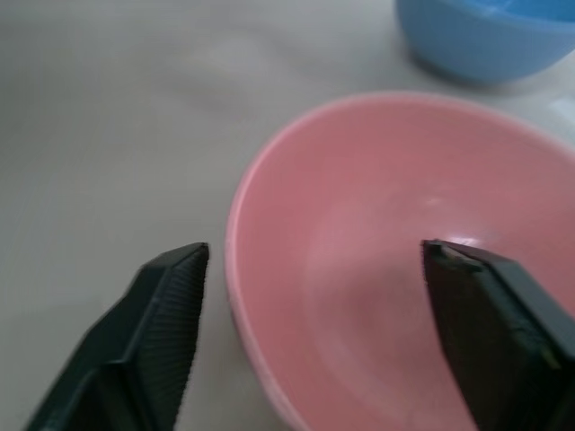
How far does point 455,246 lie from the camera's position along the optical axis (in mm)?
90

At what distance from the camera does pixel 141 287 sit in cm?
7.1

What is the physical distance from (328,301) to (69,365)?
93 millimetres

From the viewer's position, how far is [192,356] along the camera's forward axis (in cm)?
8.4

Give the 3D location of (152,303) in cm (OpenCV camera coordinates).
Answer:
(-2.4, 1.6, 6.5)

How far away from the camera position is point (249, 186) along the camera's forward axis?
0.108m

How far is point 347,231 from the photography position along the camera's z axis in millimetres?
150

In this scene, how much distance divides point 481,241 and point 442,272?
8.0cm

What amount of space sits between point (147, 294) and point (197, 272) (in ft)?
0.067

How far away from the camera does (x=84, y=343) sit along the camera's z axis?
60 millimetres

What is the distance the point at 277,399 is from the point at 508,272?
0.061 metres

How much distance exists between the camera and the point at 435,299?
0.093 m

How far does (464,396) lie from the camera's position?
7.7 cm

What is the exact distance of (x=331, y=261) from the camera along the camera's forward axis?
5.63 inches

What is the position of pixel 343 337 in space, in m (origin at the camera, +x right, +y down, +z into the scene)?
(0.022, 0.043, 0.126)

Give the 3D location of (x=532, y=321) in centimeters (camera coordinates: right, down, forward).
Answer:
(4.4, 1.9, 6.1)

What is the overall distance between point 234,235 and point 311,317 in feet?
0.159

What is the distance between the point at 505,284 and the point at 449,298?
0.017 meters
